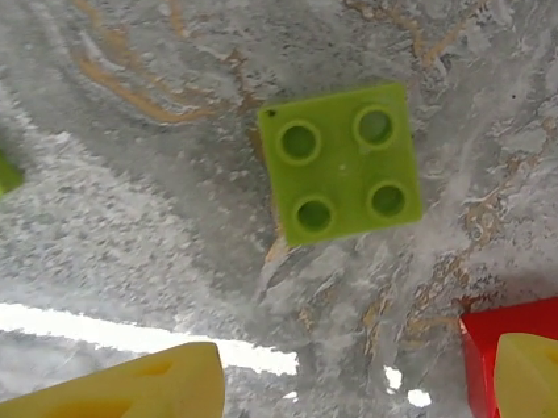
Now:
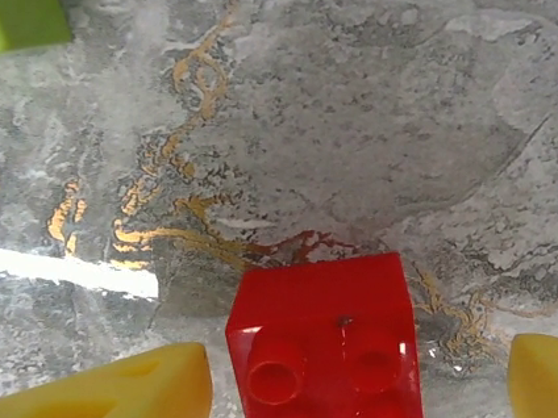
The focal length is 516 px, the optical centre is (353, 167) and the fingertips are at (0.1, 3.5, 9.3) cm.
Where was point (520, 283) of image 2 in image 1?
out of view
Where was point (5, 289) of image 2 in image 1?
[322, 363]
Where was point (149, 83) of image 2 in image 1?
[450, 223]
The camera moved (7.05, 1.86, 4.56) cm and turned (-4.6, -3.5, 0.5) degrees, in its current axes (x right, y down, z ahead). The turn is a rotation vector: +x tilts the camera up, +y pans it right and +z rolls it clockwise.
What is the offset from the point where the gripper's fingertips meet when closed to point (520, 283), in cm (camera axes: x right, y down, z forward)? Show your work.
Same point in image 1: out of view, so can't triangulate
Estimated depth ≈ 10.6 cm
Right of the camera = (x − centre x) × depth / focal length = (520 − 353) × 10.6 / 516 = 3.4 cm
Down from the camera = (y − centre y) × depth / focal length = (283 − 167) × 10.6 / 516 = 2.4 cm
Offset = (right, down, depth) − fingertips = (3.4, 2.4, 10.6) − (0.1, 3.5, 9.3) = (3.3, -1.1, 1.3) cm
Would closing now pinch that exact spot? no
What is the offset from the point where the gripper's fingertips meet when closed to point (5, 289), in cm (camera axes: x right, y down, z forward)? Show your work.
Same point in image 1: (322, 363)
Lens distortion: small
Corrected for the turn = (322, 363) rotated by (4.6, 3.5, -0.5) degrees = (355, 317)
Shift in x = 355 − 5 = 350 px
Pixels from centre = 355 − 353 = 2 px
Depth = (focal length × move right − pixels from centre × move ahead) / shift = (516 × 7.05 − 2 × 4.56) / 350 = (3637.8 − 9.12) / 350 = 3628.68 / 350 = 10.4 cm
Right of the camera = (x − centre x) × depth / focal length = (5 − 353) × 10.4 / 516 = -7.0 cm
Down from the camera = (y − centre y) × depth / focal length = (289 − 167) × 10.4 / 516 = 2.5 cm
Offset = (right, down, depth) − fingertips = (-7.0, 2.5, 10.4) − (0.1, 3.5, 9.3) = (-7.1, -1.0, 1.1) cm
Would closing now pinch that exact spot? no
